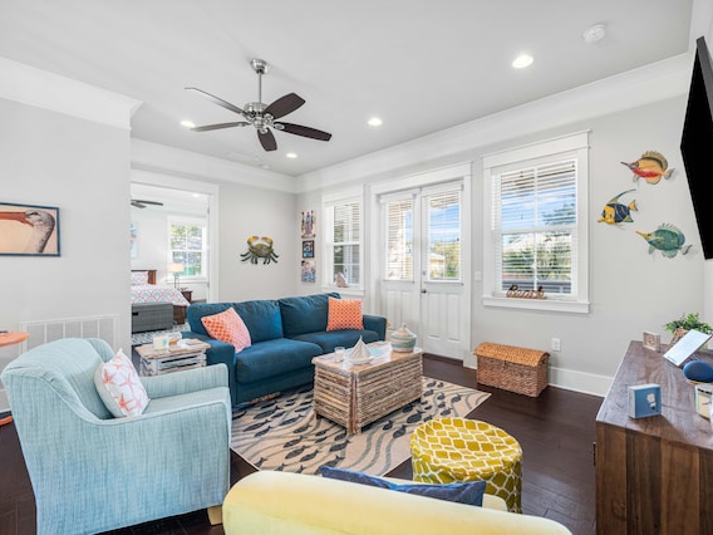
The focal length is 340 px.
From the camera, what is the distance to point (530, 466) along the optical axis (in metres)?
2.02

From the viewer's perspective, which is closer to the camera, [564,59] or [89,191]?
[564,59]

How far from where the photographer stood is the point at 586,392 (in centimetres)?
309

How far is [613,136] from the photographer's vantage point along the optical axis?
2.96 meters

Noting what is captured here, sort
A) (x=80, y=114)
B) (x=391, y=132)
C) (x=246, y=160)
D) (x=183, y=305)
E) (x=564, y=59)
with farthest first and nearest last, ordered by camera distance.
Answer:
(x=183, y=305) > (x=246, y=160) > (x=391, y=132) > (x=80, y=114) > (x=564, y=59)

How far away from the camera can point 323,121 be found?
3.93 metres

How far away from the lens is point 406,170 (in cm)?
472

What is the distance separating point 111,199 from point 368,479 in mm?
3846

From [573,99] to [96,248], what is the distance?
4.86 meters

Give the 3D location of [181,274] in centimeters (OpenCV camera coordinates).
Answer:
(-458, 18, 913)

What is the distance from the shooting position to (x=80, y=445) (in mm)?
1447

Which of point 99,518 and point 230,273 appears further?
point 230,273

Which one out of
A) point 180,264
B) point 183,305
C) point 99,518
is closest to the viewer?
point 99,518

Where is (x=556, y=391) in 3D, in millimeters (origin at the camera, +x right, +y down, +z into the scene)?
(1957, 1203, 3174)

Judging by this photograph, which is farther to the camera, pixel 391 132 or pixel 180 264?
pixel 180 264

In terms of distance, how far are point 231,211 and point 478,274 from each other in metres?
3.98

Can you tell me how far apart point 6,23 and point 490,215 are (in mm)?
4322

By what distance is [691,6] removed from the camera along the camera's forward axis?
6.77 ft

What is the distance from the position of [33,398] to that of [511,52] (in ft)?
11.5

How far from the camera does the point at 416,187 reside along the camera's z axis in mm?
4659

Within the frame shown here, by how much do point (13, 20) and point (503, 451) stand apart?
4.05 metres

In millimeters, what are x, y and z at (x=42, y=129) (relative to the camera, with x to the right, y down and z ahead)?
(-2807, -1234, 3179)

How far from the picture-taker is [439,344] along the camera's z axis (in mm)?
4406
